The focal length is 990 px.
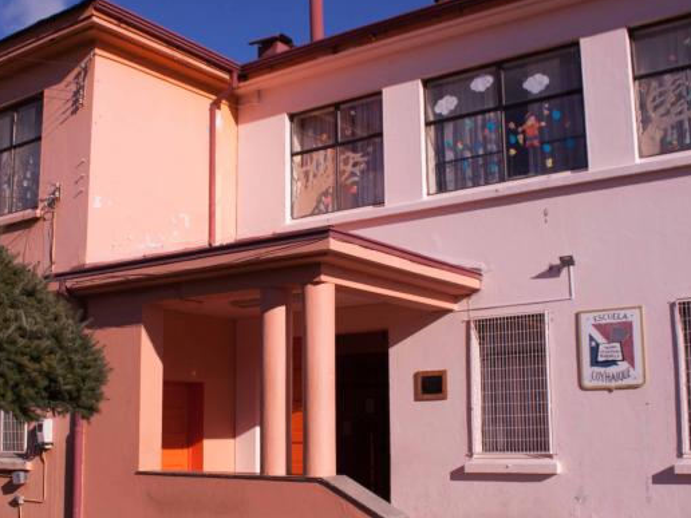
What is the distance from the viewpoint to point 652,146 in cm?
1108

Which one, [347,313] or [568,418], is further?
[347,313]

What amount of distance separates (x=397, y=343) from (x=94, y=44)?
18.0 feet

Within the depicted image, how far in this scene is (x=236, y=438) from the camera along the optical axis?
13.6 m

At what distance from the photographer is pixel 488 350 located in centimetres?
1159

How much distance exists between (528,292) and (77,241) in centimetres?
566

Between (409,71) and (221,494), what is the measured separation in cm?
592

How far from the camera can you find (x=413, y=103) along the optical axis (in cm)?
1274

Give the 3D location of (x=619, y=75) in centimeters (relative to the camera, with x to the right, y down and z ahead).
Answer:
(305, -205, 1127)

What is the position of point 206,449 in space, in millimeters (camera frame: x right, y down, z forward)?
(-1874, 2572, 13301)

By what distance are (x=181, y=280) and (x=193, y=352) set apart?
7.62 feet

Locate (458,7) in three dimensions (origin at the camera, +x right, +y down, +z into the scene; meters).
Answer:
(1.36, -3.04, 12.13)

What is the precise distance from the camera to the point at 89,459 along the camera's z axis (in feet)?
38.5

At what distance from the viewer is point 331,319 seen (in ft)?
33.0

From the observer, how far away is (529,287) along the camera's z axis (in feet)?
37.4

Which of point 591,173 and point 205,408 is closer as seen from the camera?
point 591,173

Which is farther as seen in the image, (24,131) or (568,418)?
(24,131)

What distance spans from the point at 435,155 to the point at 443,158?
4.9 inches

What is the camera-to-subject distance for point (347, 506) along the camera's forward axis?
9.23 meters

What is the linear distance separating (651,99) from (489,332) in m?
3.16

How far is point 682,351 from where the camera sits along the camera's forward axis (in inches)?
408
